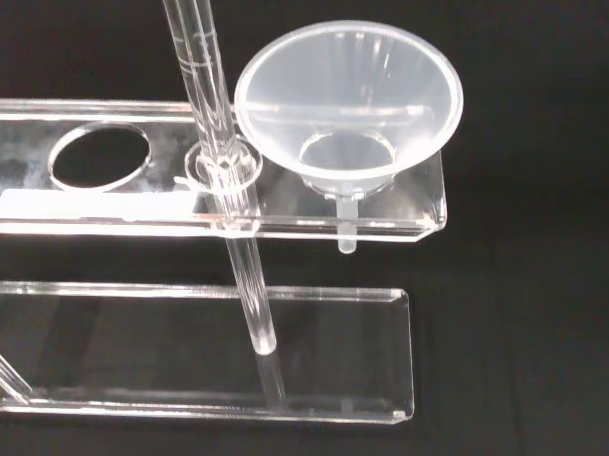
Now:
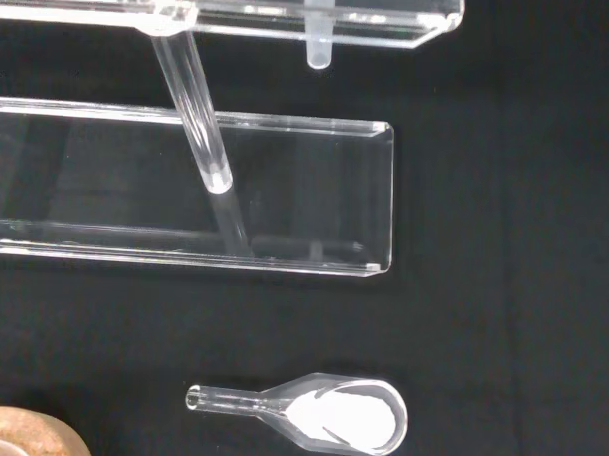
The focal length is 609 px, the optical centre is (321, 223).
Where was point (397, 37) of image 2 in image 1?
[403, 235]
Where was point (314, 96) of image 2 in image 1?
[340, 269]
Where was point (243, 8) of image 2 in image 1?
[293, 221]
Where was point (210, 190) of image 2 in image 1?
[257, 352]
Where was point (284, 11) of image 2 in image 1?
[323, 222]
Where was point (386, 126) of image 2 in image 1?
[402, 292]
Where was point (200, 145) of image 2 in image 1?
[253, 313]
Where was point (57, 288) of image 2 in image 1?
[126, 444]
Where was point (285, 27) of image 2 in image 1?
[323, 231]
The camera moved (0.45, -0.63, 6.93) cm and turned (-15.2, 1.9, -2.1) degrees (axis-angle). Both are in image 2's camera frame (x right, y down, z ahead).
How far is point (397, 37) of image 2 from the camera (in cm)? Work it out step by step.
Same point in image 1: (403, 235)
Lens distortion: small
With the camera's turn undone = (403, 235) rotated by (15.2, -1.9, 2.1) degrees = (387, 73)
Shift in y = 73 - 37 = 36 px
Pixels from centre = 73 - 223 = -150 px
Depth = (focal length * move down - pixels from centre * move ahead) / shift = (609 * (-0.63) - (-150) * 6.93) / 36 = (-383.67 - (-1039.5)) / 36 = 655.83 / 36 = 18.2 cm
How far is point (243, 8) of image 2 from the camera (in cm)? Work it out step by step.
Same point in image 1: (293, 221)
Lens distortion: small
With the camera's turn undone = (293, 221) rotated by (15.2, -1.9, 2.1) degrees = (274, 54)
Shift in y = 54 - 8 = 46 px
Pixels from centre = 54 - 223 = -169 px
Depth = (focal length * move down - pixels from centre * move ahead) / shift = (609 * (-0.63) - (-169) * 6.93) / 46 = (-383.67 - (-1171.17)) / 46 = 787.5 / 46 = 17.1 cm
